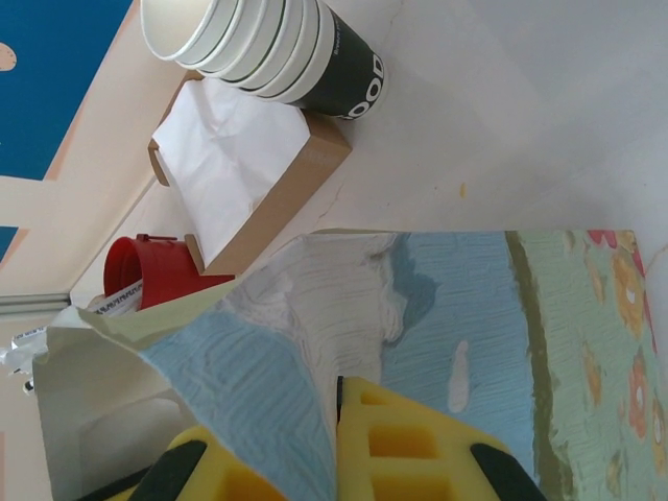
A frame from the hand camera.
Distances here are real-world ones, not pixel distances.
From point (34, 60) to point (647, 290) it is 58.4 centimeters.
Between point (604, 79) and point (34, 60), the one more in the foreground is point (604, 79).
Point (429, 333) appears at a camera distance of 12.5 centimeters.
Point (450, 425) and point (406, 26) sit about 36.9 centimeters from each other.
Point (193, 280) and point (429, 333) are 37.7 centimeters apart.
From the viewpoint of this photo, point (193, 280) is 45.5 centimeters away.
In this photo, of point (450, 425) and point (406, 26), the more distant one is point (406, 26).
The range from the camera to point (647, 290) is 24.7 centimeters.
